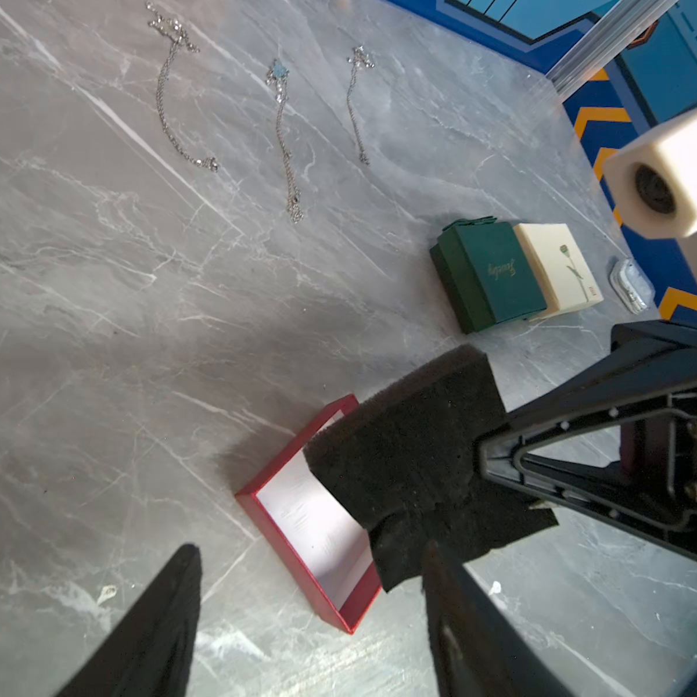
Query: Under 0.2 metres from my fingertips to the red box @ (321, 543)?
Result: Yep
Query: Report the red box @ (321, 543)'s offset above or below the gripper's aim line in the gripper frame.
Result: Down by 0.114 metres
